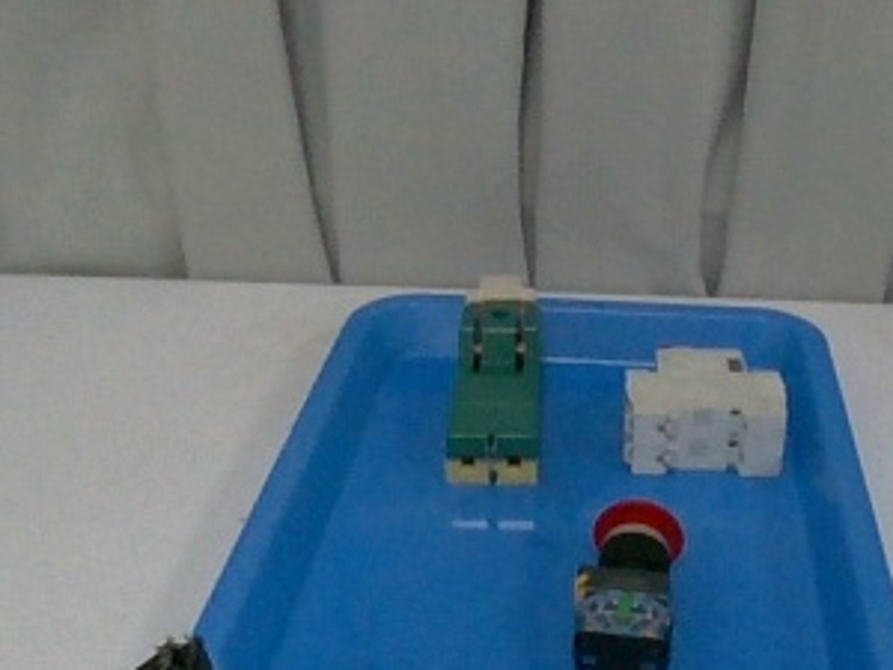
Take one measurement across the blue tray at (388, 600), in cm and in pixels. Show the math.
True size ≈ 26.0 cm
Edges: (258, 504), (879, 538)
Size in the image = √((879 − 258)² + (538 − 504)²) = 622 px
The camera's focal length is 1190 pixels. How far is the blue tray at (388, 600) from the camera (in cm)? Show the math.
Depth = focal length × true size / size in the image = 1190 × 26.0 / 622 = 49.7 cm
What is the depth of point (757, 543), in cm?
53.3
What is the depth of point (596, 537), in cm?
49.3
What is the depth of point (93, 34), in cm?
65.1
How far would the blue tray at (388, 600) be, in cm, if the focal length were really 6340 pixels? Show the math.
Depth = focal length × true size / size in the image = 6340 × 26.0 / 622 = 265.0 cm
